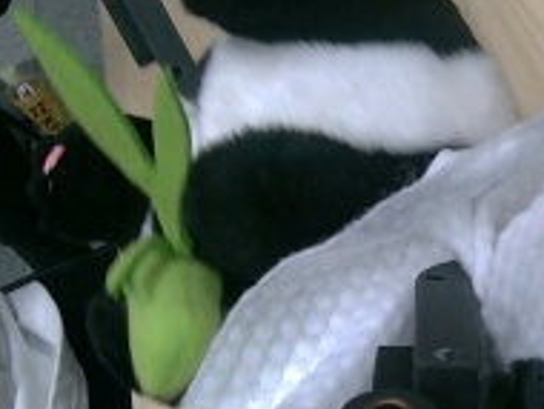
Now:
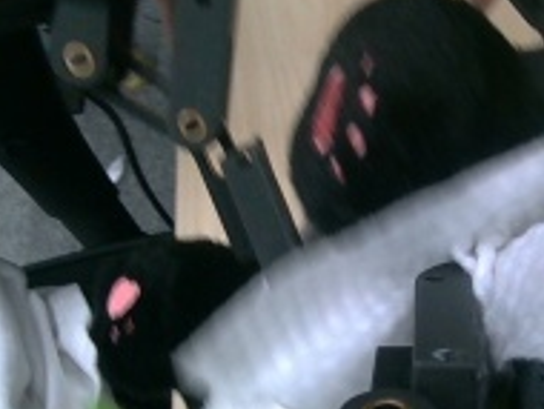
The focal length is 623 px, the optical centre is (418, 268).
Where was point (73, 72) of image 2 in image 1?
moved
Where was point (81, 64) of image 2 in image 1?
moved
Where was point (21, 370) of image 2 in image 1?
out of view
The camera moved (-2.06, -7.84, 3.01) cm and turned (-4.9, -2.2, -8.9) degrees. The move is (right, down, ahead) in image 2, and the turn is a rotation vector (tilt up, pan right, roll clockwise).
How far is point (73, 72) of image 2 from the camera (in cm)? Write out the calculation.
Same point in image 1: it moved, so can't triangulate
Estimated depth: about 11.3 cm
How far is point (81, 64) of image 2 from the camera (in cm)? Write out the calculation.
Same point in image 1: it moved, so can't triangulate
Estimated depth: about 11.3 cm
